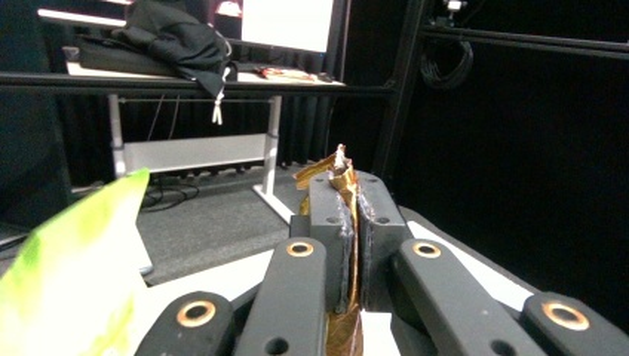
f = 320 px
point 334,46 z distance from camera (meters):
1.6
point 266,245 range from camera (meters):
1.5
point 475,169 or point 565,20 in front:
point 565,20
